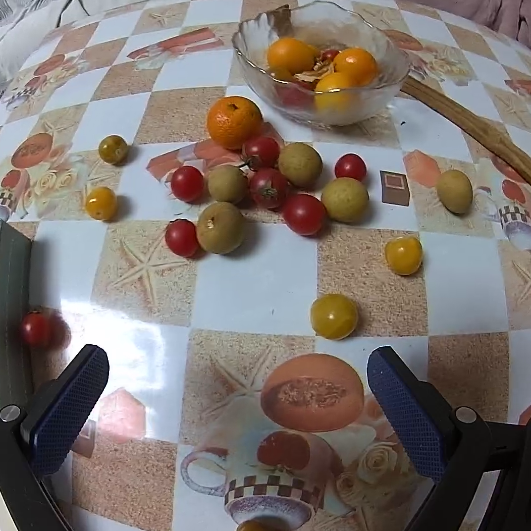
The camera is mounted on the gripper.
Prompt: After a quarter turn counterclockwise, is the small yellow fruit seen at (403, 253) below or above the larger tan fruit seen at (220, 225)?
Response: above

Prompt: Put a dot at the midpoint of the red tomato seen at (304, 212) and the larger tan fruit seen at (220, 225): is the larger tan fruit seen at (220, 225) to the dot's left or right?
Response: left

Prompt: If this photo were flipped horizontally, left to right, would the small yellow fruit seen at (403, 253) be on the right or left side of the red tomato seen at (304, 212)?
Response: left

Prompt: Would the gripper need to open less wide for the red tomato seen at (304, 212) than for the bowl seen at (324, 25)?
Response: yes

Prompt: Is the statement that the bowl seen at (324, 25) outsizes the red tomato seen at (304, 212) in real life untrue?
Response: no

